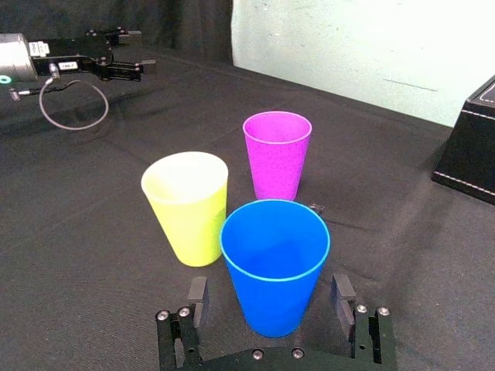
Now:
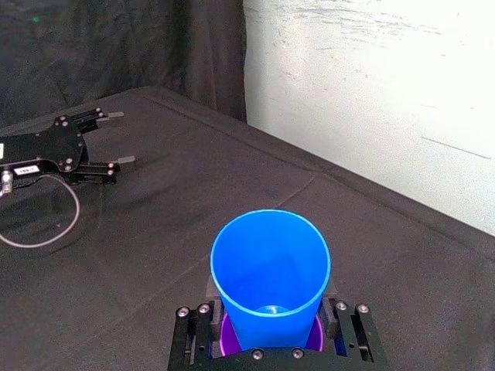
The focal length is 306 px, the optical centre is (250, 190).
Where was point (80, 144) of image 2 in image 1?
[109, 49]
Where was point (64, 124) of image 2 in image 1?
[94, 34]
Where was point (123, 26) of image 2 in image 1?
out of view
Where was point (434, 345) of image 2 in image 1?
[385, 172]
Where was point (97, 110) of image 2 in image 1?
[119, 28]
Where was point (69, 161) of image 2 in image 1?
[103, 58]
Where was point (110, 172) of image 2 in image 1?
[137, 69]
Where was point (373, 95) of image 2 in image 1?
[343, 46]
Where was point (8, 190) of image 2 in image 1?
[57, 76]
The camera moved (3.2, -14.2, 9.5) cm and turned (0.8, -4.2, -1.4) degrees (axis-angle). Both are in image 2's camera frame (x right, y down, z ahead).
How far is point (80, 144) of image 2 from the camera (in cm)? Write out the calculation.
Same point in image 1: (109, 49)
Lens distortion: small
Without the rotation = (109, 49) rotated by (-0.8, 4.2, 1.4) degrees = (139, 55)
Disparity in y = 55 − 144 = -89 px
Pixels from centre = 55 − 190 = -135 px
Depth = (focal length × move down − pixels from centre × move ahead) ÷ disparity = (306 × (-14.2) − (-135) × 9.5) ÷ (-89) = (-4345.2 − (-1282.5)) ÷ (-89) = -3062.7 ÷ (-89) = 34.4 cm
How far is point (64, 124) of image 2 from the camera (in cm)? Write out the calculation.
Same point in image 1: (94, 34)
Lens distortion: small
Without the rotation = (94, 34) rotated by (-0.8, 4.2, 1.4) degrees = (126, 41)
Disparity in y = 41 − 124 = -83 px
Pixels from centre = 41 − 190 = -149 px
Depth = (focal length × move down − pixels from centre × move ahead) ÷ disparity = (306 × (-14.2) − (-149) × 9.5) ÷ (-83) = (-4345.2 − (-1415.5)) ÷ (-83) = -2929.7 ÷ (-83) = 35.3 cm
